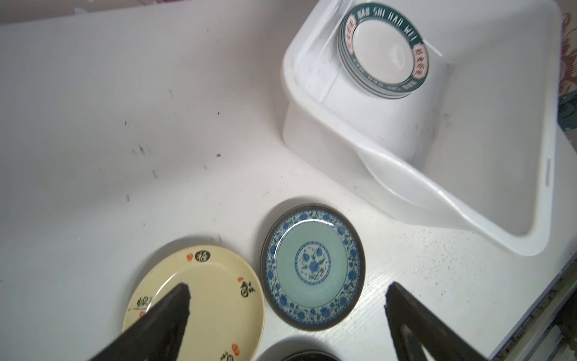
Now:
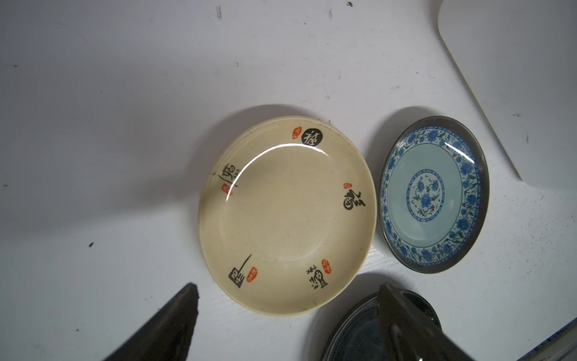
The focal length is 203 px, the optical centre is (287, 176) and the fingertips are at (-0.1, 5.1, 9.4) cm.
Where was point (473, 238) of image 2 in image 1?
[361, 285]
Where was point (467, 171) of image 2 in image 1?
[343, 232]
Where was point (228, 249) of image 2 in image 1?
out of view
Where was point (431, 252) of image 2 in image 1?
[330, 308]
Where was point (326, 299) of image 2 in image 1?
out of view
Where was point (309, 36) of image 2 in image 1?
[194, 185]
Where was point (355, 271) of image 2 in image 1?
[255, 347]
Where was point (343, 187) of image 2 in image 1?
[238, 281]
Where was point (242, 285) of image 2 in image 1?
out of view
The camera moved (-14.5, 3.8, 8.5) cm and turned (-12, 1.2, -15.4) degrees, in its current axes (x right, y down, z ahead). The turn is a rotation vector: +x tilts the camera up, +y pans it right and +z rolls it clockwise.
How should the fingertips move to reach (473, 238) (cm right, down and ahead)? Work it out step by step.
In image 1: (361, 285)
Lens distortion: small
Without the rotation = (361, 285) rotated by (12, -1.2, 15.4) degrees = (327, 248)
Disparity in x = 327 - 473 = -146 px
Pixels from centre = 327 - 287 = 40 px
Depth = (focal length * move right - pixels from centre * move ahead) / disparity = (203 * (-14.5) - 40 * 8.5) / (-146) = (-2943.5 - 340) / (-146) = -3283.5 / (-146) = 22.5 cm
Right of the camera ~ 20.7 cm
Down from the camera ~ 6.4 cm
Offset = (right, down, depth) - fingertips = (20.7, 6.4, 22.5) - (-0.1, 5.1, 9.4) = (20.8, 1.3, 13.1) cm
Would the fingertips close on that exact spot? no
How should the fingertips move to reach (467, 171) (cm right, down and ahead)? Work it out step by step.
In image 1: (343, 232)
Lens distortion: small
Without the rotation = (343, 232) rotated by (12, -1.2, 15.4) degrees = (326, 200)
Disparity in x = 326 - 467 = -141 px
Pixels from centre = 326 - 287 = 39 px
Depth = (focal length * move right - pixels from centre * move ahead) / disparity = (203 * (-14.5) - 39 * 8.5) / (-141) = (-2943.5 - 331.5) / (-141) = -3275 / (-141) = 23.2 cm
Right of the camera ~ 20.7 cm
Down from the camera ~ -0.4 cm
Offset = (right, down, depth) - fingertips = (20.7, -0.4, 23.2) - (-0.1, 5.1, 9.4) = (20.8, -5.5, 13.8) cm
Would the fingertips close on that exact spot? no
